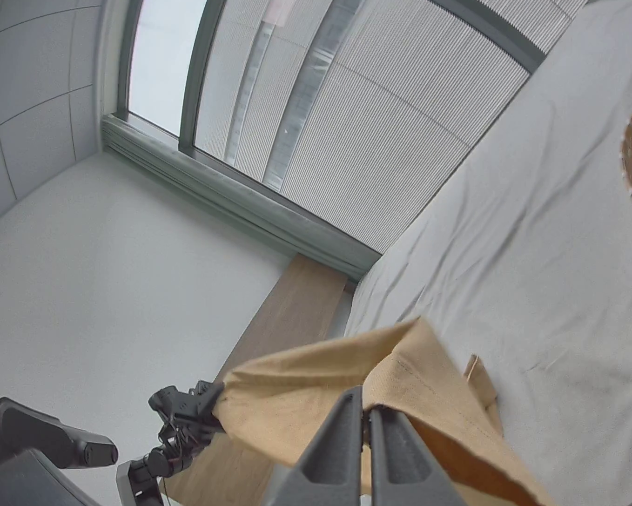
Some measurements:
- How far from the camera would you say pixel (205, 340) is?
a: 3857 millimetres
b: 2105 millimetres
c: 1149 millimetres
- c
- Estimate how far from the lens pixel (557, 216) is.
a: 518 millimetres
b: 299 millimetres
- b
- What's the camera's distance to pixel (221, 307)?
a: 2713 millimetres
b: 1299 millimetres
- b
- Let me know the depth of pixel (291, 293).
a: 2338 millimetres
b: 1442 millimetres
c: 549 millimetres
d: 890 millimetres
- b
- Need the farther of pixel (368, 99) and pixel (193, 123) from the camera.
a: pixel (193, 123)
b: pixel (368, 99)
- a
